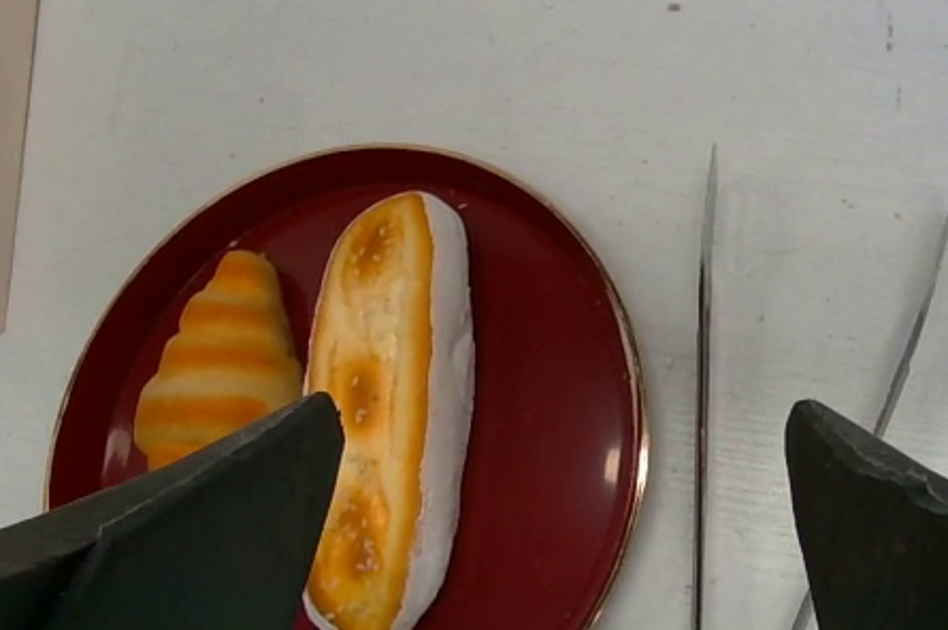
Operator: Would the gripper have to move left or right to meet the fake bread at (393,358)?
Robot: left
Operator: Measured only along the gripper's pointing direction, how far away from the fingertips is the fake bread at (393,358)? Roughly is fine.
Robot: approximately 0.14 metres
